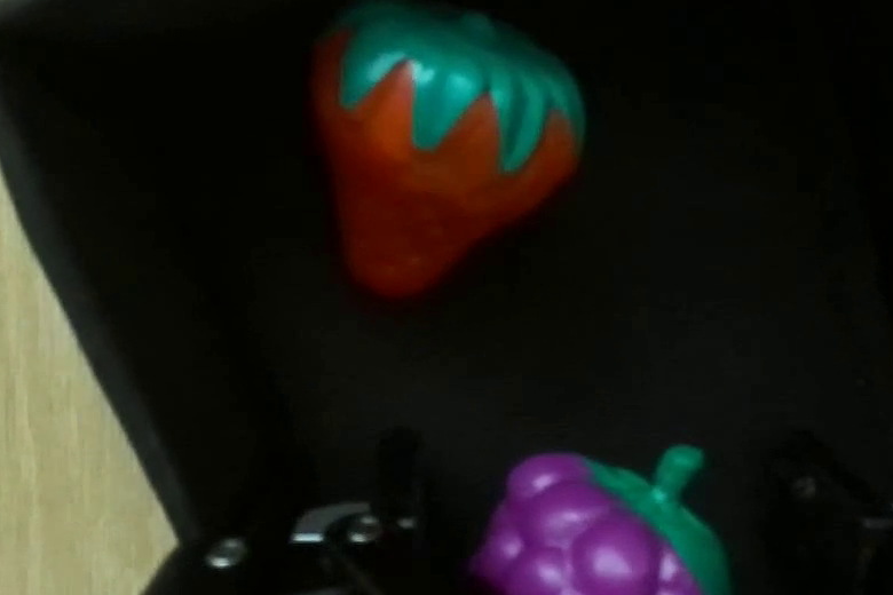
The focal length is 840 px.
Q: need distance the black box at column 117, row 263 to the red strawberry at column 437, row 160
Tell me briefly.
A: Somewhere around 50 mm.
Q: What's the actual width across the red strawberry? Tell me briefly.
A: Close to 39 mm.
